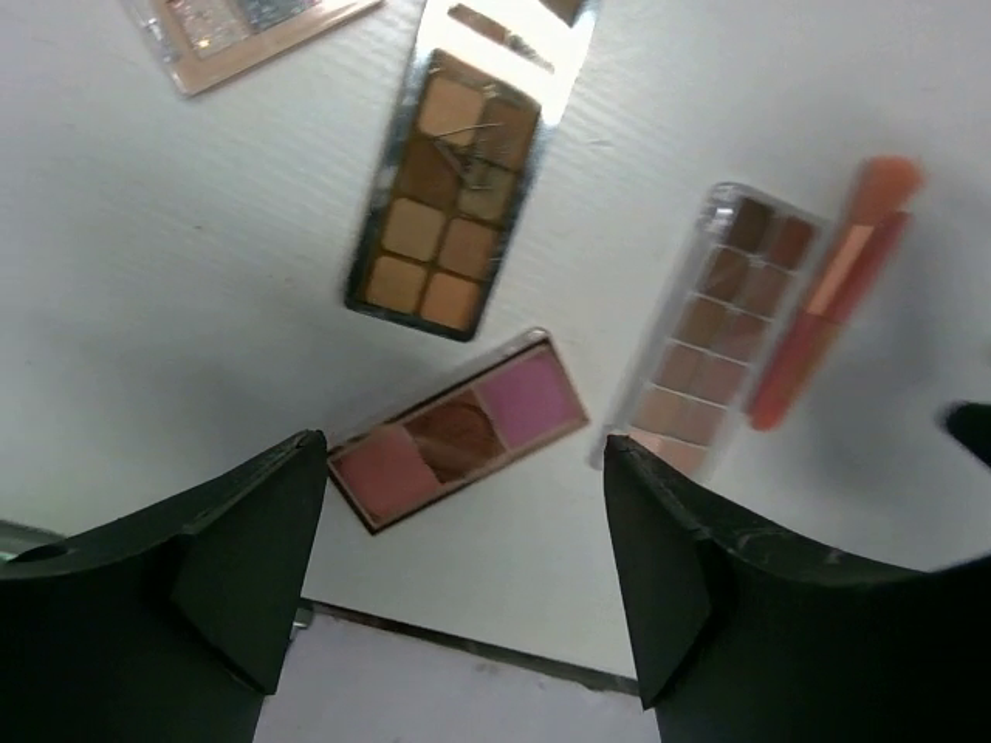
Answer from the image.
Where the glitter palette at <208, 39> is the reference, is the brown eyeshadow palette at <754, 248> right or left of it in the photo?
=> Right.
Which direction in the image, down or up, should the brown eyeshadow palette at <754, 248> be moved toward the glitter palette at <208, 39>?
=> Up.
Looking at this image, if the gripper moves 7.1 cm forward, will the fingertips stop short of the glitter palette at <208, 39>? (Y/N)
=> Y.
